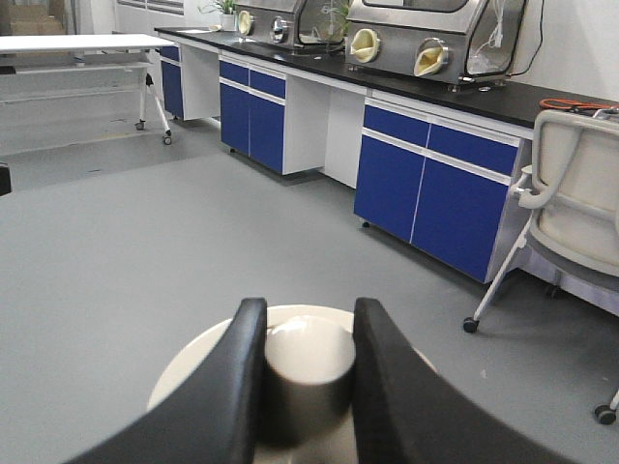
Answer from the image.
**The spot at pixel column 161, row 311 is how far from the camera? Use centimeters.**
179.6 centimeters

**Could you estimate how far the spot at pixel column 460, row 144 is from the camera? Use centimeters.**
186.3 centimeters

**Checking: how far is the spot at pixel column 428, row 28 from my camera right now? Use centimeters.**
203.7 centimeters

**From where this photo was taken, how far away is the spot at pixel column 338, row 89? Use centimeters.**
282.9 centimeters

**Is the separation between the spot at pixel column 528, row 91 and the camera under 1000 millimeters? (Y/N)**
N

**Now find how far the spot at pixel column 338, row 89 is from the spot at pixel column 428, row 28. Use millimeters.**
857 millimeters

